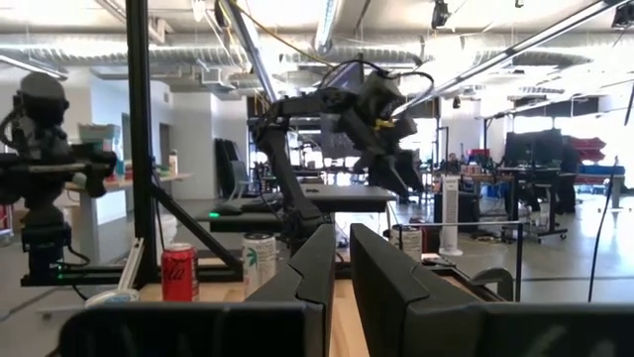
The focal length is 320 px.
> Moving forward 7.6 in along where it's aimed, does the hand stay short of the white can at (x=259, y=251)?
yes
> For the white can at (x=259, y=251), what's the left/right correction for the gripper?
4 in to the left, more or less.
